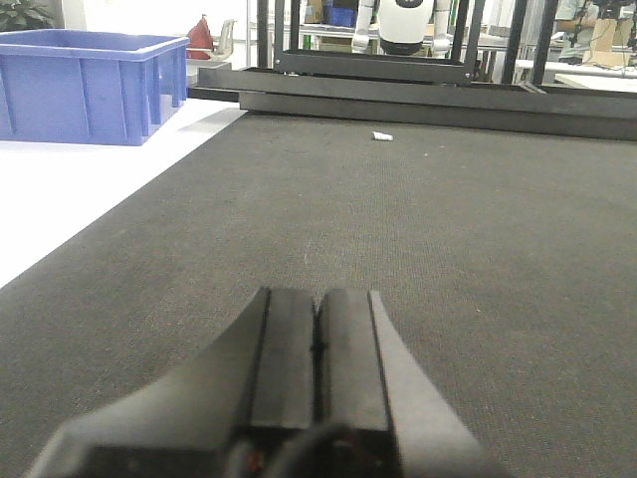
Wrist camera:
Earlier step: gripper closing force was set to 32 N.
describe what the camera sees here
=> A gripper's closed fingers point out over a mostly bare dark grey surface, with a blue bin at the upper left and a white robot-like machine in the background.
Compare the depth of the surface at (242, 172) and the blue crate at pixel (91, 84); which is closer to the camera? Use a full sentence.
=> The nearer to the camera, of the surface at (242, 172) and the blue crate at pixel (91, 84), is the surface at (242, 172).
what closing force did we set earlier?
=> 32 N
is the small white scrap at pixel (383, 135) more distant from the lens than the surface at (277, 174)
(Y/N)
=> Y.
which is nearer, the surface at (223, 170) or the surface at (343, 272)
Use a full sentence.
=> Of the surface at (223, 170) and the surface at (343, 272), the lower depth value goes to the surface at (343, 272).
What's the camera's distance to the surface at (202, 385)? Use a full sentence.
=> From where the picture was taken, the surface at (202, 385) is about 0.077 m away.
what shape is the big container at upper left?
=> Rectangular, open-topped box
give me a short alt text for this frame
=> Wrist-camera view of gripper fingers over a nearly empty dark work surface.
